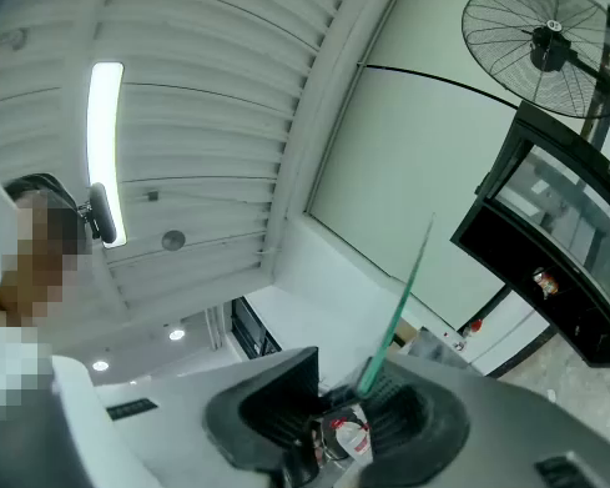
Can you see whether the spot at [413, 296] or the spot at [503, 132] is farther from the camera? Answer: the spot at [413, 296]
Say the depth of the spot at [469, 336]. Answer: 1.04 metres
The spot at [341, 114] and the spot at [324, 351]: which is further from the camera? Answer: the spot at [324, 351]
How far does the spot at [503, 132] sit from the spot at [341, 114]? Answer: 1.46 metres
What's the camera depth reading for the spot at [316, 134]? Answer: 1.78 metres
